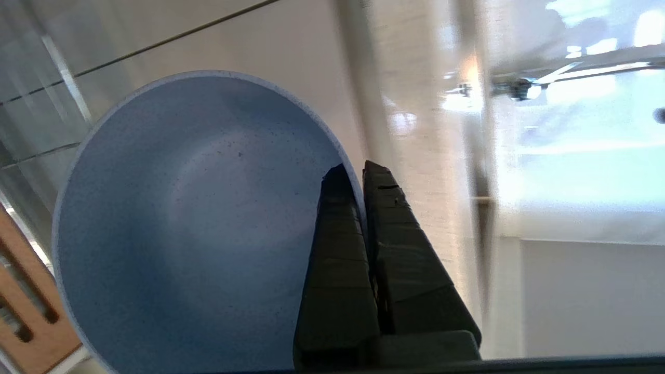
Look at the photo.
**Question:** please estimate depth for the spot at (550, 140)
(Unit: centimeters)
**Answer:** approx. 76.1 cm

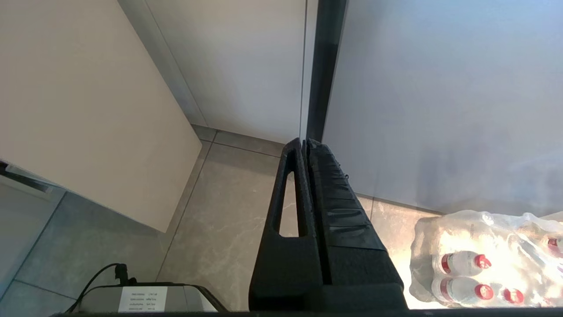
**Question:** please estimate depth for the spot at (111, 27)
(Unit: centimeters)
**Answer:** approx. 45.5 cm

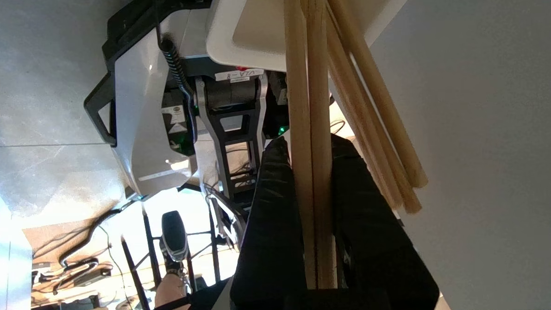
**Question:** please estimate depth for the spot at (20, 7)
(Unit: centimeters)
**Answer:** approx. 57.5 cm

